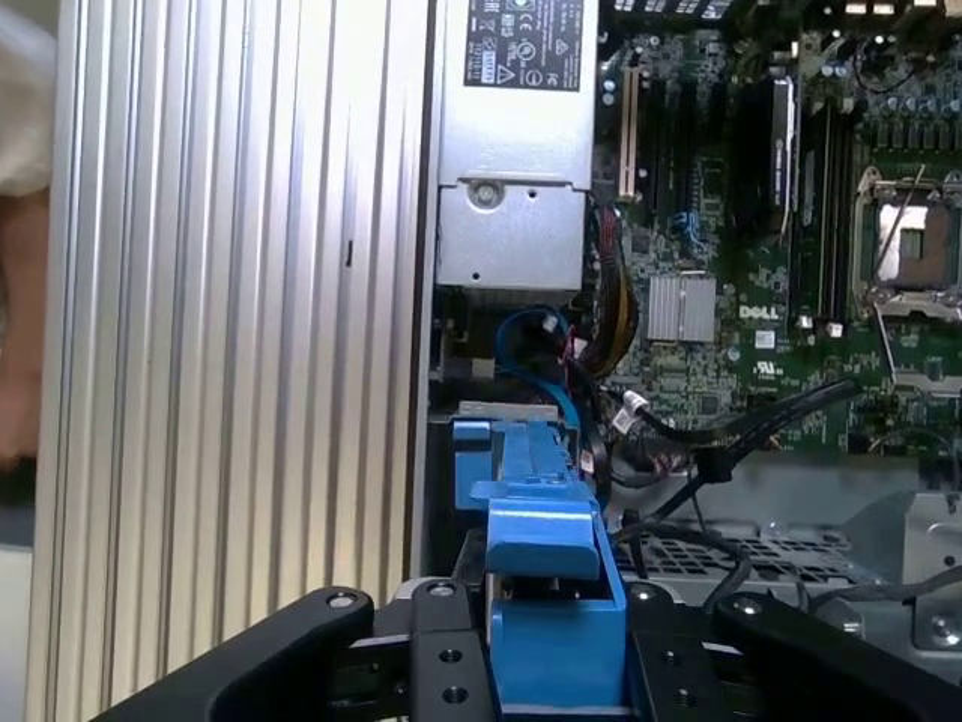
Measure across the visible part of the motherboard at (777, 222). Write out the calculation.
Actual span ≈ 24.2 cm
Opposite edges: (777, 47), (777, 448)
Span in pixels = 448 − 47 = 401 px
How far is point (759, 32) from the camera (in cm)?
37.7
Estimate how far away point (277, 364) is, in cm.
42.1
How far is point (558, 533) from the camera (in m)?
0.11
